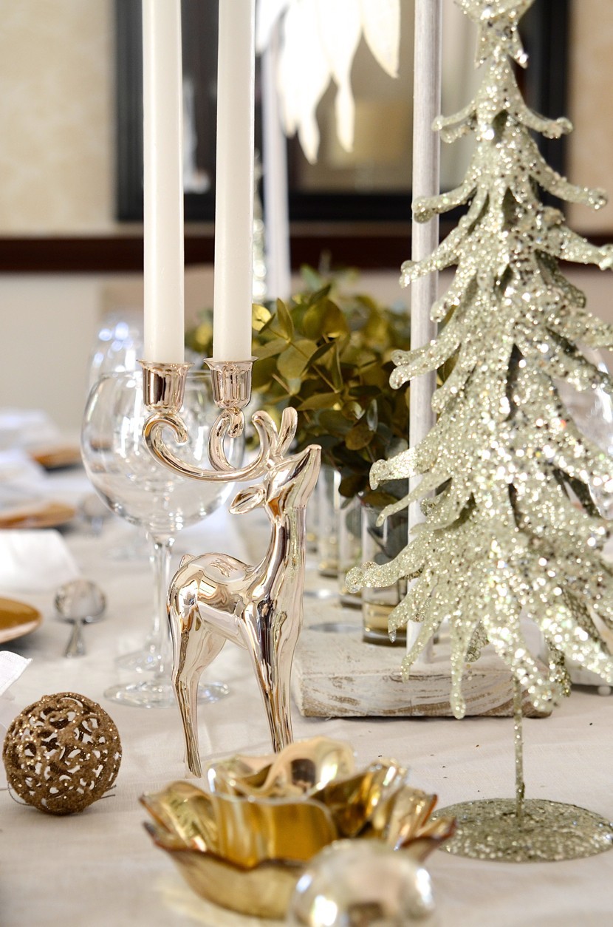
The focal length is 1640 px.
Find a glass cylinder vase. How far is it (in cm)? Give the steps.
Position in the image: (379, 554)
Edges: (379, 510), (380, 643)
Size in pixels = √((380 − 379)² + (643 − 510)²) = 133 px
Actual size ≈ 9.2 cm
Distance = focal length × actual size / size in pixels = 1640 × 9.2 / 133 = 113.4 cm
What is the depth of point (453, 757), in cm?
98.9
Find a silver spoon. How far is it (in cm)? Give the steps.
Position in the image: (79, 610)
Edges: (74, 656), (83, 579)
Size in pixels = √((83 − 74)² + (656 − 579)²) = 78 px
Actual size ≈ 5.9 cm
Distance = focal length × actual size / size in pixels = 1640 × 5.9 / 78 = 124.1 cm
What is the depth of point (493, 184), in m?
0.864
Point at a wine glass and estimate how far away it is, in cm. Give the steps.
Position in the image: (151, 496)
Edges: (137, 371), (165, 704)
Size in pixels = √((165 − 137)² + (704 − 371)²) = 334 px
Actual size ≈ 23.4 cm
Distance = focal length × actual size / size in pixels = 1640 × 23.4 / 334 = 114.9 cm
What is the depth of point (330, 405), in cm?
114.9
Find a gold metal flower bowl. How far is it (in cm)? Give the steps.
Position in the image: (285, 820)
Edges: (157, 843), (433, 795)
Size in pixels = √((433 − 157)² + (843 − 795)²) = 280 px
Actual size ≈ 13.6 cm
Distance = focal length × actual size / size in pixels = 1640 × 13.6 / 280 = 79.7 cm
